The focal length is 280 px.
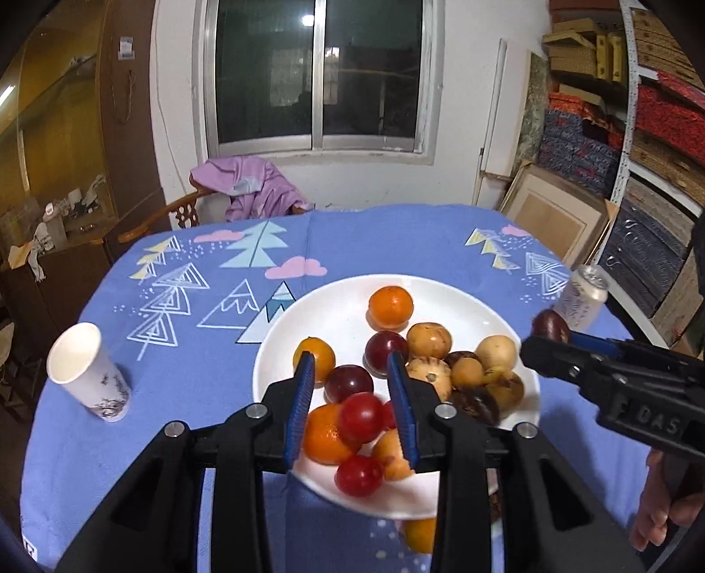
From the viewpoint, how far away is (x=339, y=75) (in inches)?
41.50

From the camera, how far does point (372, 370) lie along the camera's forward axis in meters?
0.241

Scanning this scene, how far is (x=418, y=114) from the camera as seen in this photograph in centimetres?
121.1

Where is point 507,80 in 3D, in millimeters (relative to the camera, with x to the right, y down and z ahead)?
(805, -1076, 954)

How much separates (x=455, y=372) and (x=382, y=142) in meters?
1.360

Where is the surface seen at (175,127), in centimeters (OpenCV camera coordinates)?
(-81.9, -74.3, 92.2)

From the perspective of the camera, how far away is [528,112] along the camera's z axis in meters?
1.063

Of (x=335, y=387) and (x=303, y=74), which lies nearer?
(x=335, y=387)

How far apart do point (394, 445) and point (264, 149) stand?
140.4cm

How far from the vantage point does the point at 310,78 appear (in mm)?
1039

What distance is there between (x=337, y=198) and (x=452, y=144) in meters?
0.672

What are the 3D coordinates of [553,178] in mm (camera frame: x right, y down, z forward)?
(1001, -543, 1023)

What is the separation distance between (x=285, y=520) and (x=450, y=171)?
1.526 m

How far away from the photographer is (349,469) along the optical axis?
0.143 metres

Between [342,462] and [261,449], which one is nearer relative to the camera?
[261,449]

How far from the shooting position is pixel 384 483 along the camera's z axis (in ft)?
0.527

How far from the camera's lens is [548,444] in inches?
2.13

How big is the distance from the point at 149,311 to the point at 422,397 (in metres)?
0.371

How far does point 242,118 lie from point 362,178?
700 mm

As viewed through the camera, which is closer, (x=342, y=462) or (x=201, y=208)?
(x=342, y=462)

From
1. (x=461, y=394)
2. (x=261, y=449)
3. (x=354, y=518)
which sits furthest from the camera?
(x=461, y=394)

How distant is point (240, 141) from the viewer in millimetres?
1185

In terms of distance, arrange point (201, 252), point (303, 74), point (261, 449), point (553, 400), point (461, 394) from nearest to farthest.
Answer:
point (261, 449) → point (461, 394) → point (553, 400) → point (201, 252) → point (303, 74)
